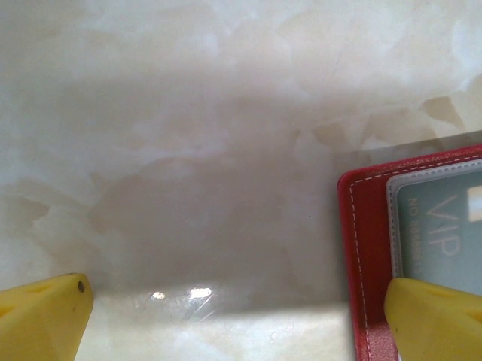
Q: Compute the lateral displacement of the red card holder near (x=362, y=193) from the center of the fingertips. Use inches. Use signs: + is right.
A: 1.5
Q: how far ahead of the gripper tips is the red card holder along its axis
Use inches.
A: 0.4
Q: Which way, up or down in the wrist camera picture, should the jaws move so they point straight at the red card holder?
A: up
